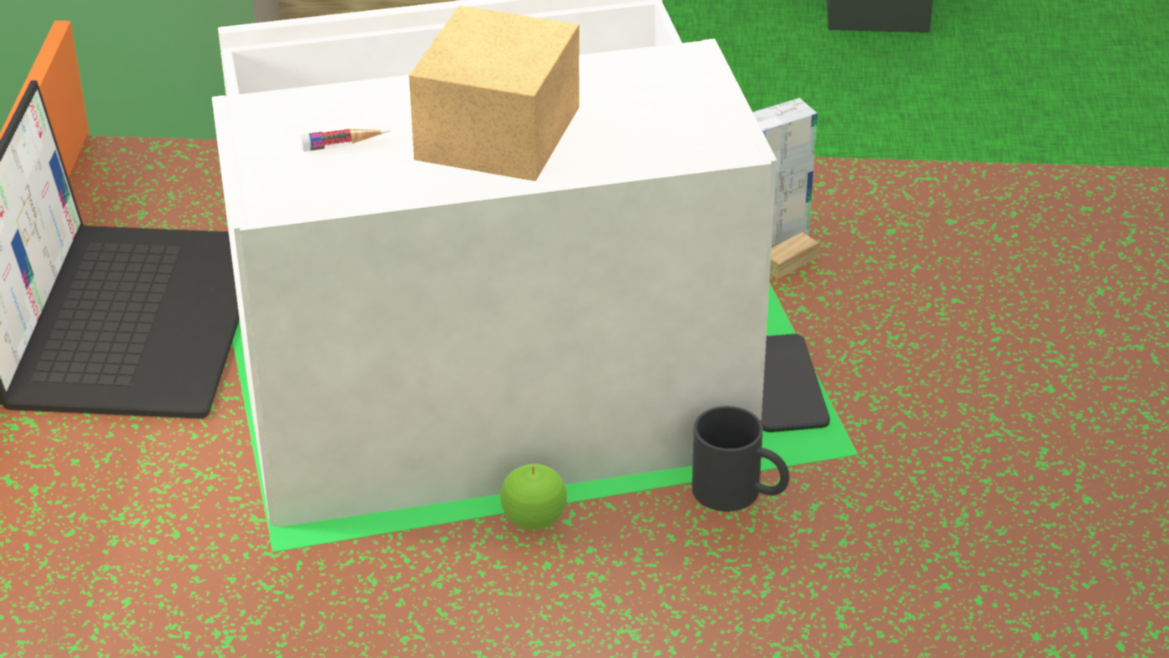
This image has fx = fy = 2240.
How far is the box at pixel (x=495, y=93) from where the picture was taken? In centimetres, please. 209
What distance separates the mug at pixel (x=731, y=459) from the camera? In centimetres, please. 228
What's the camera depth reading for the phone at pixel (x=791, y=387)? In centimetres, please. 247
how far is it the spot at pixel (x=787, y=198) to the marker at pixel (x=336, y=138)
In centimetres, please. 69
Depth to the marker at pixel (x=336, y=138), please. In centimetres, please. 217
